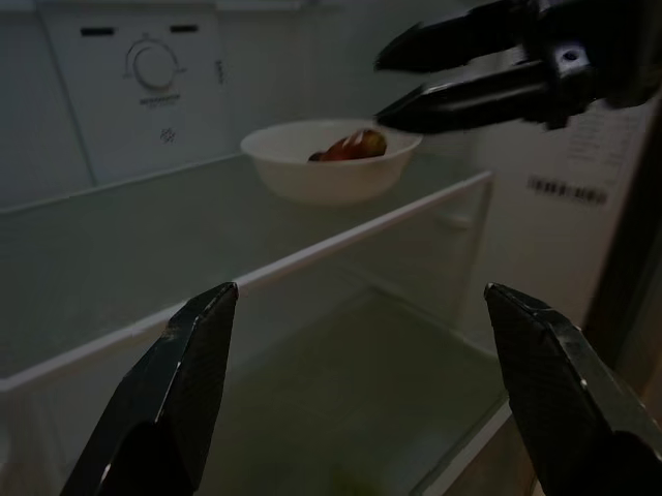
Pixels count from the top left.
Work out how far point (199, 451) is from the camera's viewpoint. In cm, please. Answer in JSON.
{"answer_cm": 7.6}
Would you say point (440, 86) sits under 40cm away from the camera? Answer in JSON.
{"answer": true}
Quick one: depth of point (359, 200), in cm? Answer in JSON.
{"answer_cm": 34.2}
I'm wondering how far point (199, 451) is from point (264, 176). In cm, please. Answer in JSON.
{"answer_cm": 28.8}
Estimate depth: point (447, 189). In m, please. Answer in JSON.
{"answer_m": 0.390}
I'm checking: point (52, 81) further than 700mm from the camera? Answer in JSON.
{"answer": false}
